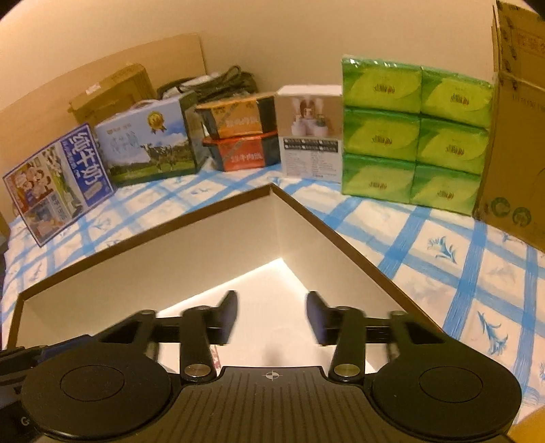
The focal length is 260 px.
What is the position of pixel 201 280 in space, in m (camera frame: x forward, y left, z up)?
(0.303, 0.087, -0.057)

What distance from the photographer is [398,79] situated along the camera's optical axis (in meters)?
0.31

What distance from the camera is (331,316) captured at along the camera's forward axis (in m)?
0.10

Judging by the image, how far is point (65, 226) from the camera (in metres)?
0.52

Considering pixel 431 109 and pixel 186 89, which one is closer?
pixel 431 109

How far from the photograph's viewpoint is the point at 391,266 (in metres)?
0.31

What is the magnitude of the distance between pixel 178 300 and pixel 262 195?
16.8cm

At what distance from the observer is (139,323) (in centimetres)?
8.6

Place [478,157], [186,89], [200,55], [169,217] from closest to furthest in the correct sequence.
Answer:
[478,157] → [169,217] → [186,89] → [200,55]

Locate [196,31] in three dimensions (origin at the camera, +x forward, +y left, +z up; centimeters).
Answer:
(121.1, 49.5, 132.9)

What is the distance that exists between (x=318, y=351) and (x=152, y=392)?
22.4 centimetres

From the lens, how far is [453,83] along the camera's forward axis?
26.7cm

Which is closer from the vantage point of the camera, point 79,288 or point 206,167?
point 79,288

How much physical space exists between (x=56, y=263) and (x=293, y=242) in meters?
0.51

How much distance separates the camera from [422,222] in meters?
0.37

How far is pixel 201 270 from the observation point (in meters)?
0.29

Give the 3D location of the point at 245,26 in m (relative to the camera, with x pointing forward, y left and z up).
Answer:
(1.002, 0.138, 1.094)

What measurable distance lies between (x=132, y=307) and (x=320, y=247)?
233 mm

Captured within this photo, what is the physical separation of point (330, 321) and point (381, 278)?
0.09 metres

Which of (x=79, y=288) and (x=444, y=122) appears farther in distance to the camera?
(x=444, y=122)

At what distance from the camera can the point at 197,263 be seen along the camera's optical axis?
285 mm

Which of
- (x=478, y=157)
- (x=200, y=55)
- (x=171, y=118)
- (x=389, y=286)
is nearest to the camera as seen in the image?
(x=389, y=286)

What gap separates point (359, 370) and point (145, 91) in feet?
4.53
